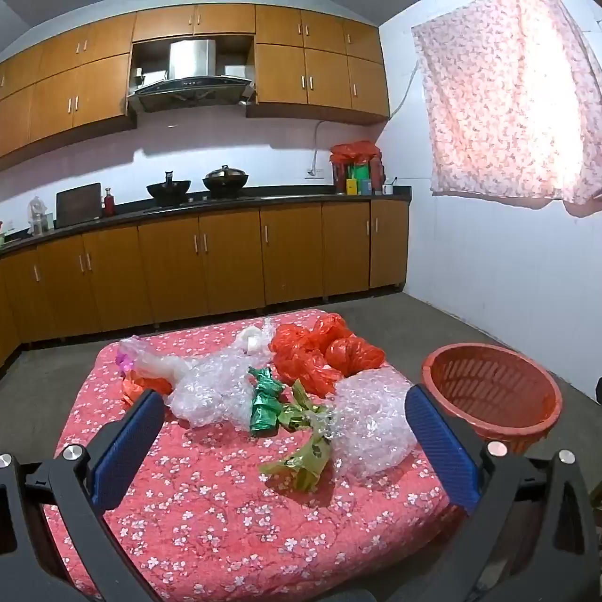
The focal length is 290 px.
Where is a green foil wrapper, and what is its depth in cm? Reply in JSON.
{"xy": [265, 400], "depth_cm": 35.5}
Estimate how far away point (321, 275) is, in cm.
197.8
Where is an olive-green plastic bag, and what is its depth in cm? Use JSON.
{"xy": [305, 459], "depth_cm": 23.5}
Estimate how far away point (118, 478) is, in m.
0.07
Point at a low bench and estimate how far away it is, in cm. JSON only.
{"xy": [211, 527], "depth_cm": 21.0}
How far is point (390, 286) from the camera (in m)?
2.29
